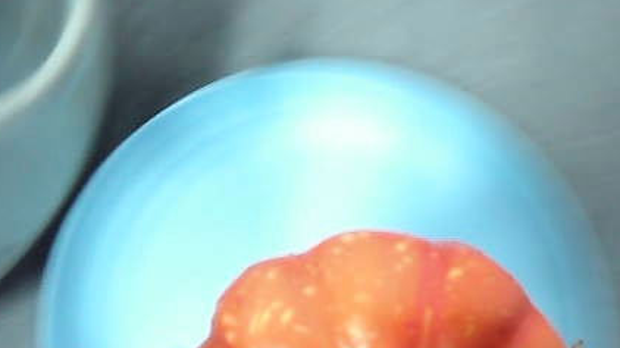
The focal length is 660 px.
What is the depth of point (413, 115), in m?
0.275
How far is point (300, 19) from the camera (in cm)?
30.0
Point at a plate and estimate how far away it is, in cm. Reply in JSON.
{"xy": [275, 159], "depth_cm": 28.0}
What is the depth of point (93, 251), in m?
0.256
